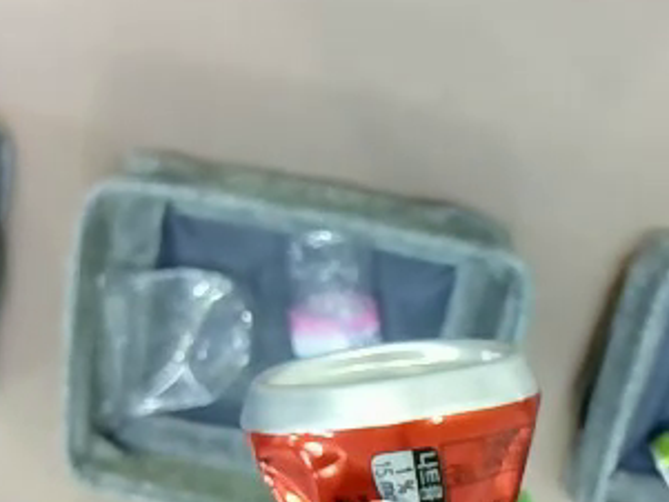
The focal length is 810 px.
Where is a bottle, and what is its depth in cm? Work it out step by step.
Pixel: (332, 267)
Edge pixels: (292, 296), (369, 285)
Size in pixels = √((369 − 292)² + (296 − 285)²) = 78 px
Physical size ≈ 5.1 cm
Distance from the camera = focal length × physical size ÷ size in pixels = 810 × 5.1 ÷ 78 = 53.0 cm
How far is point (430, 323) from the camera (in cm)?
57.3
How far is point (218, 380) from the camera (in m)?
0.540
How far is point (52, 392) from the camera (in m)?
0.588
